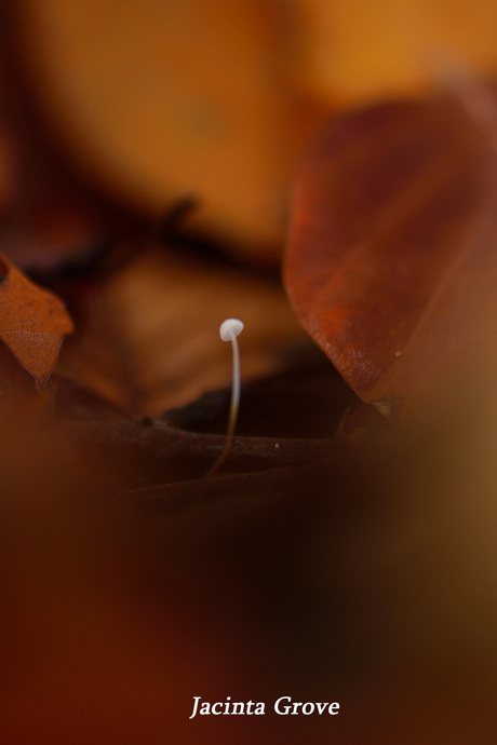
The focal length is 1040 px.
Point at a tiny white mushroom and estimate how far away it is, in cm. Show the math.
Pixel: (230, 336)
Edges: (211, 475), (234, 319)
Apparent size = √((234 - 211)² + (475 - 319)²) = 158 px
Real size ≈ 2.5 cm
Depth = focal length · real size / apparent size = 1040 · 2.5 / 158 = 16.5 cm
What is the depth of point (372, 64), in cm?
20.1
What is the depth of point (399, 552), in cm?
15.0
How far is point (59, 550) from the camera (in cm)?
14.9
